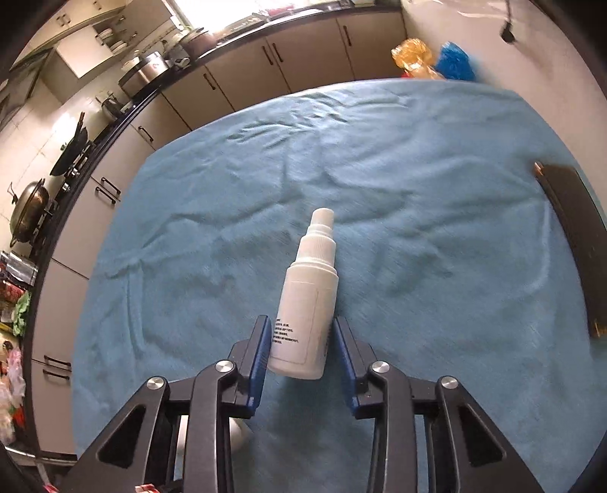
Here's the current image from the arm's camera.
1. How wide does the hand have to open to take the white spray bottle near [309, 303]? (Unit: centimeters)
2.9
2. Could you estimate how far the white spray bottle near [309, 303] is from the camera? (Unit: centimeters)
11.5
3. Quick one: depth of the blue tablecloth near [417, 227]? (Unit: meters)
0.141
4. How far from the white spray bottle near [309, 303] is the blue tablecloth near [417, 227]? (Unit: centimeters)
9.0
